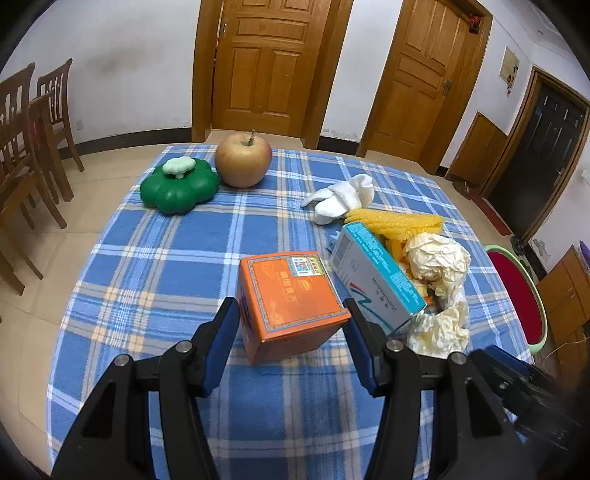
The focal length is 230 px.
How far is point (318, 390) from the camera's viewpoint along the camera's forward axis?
130 millimetres

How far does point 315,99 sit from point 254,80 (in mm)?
505

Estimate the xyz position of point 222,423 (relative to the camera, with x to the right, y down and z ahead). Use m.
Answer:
(-0.044, 0.111, 0.103)

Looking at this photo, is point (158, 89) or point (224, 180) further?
point (158, 89)

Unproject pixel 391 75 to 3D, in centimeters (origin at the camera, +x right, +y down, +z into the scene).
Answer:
(75.2, -127.2, 124.4)

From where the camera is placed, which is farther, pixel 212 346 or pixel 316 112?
pixel 316 112

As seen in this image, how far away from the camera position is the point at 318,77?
4.319ft

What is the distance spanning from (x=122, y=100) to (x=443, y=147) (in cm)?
284.2

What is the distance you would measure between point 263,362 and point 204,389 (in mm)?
64

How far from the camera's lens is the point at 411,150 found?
6.502 feet

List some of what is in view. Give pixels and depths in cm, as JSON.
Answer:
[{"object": "teal-and-white carton", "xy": [372, 281], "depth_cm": 15.4}, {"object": "blue plaid tabletop", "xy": [155, 259], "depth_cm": 17.7}, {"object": "crumpled paper", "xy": [439, 259], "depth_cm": 16.2}, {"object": "orange box", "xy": [290, 299], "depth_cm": 10.0}]

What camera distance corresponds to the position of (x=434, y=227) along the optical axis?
0.603 ft

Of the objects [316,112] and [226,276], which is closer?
[226,276]

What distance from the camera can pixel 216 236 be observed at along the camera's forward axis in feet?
0.684

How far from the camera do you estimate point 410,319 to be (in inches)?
5.21

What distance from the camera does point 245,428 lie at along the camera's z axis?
4.10 inches

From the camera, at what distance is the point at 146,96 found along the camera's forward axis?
1123mm

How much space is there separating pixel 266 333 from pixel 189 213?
7.08 inches
